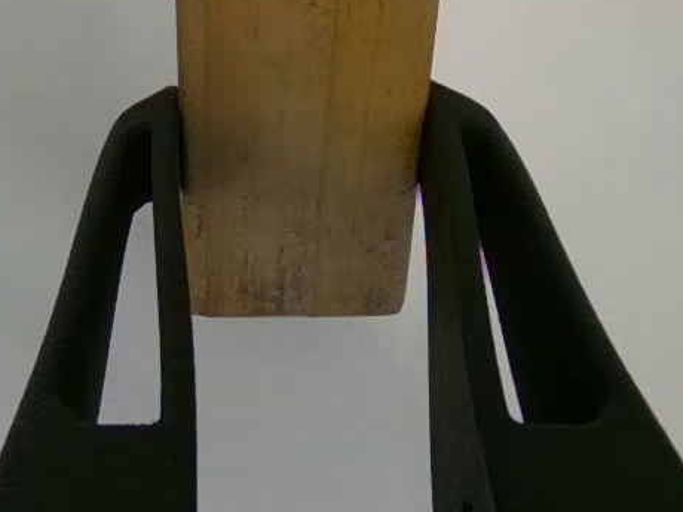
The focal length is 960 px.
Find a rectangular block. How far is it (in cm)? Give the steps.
Pixel: (309, 67)
Edges: (178, 77), (429, 77)
Apparent size = 429 − 178 = 251 px
Real size ≈ 3.2 cm
Distance = focal length × real size / apparent size = 960 × 3.2 / 251 = 12.2 cm
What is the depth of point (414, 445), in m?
0.294
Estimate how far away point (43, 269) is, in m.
0.275
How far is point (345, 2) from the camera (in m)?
0.116
